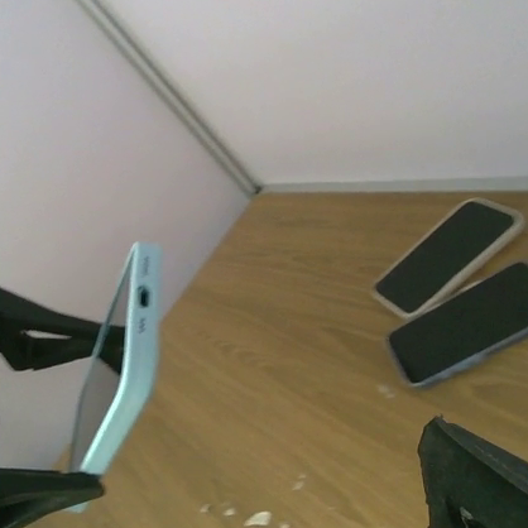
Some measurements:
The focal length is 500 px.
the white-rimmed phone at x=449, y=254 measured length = 16 cm.
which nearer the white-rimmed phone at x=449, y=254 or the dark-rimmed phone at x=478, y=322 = The dark-rimmed phone.
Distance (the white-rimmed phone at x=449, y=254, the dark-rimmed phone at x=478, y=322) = 9 cm.
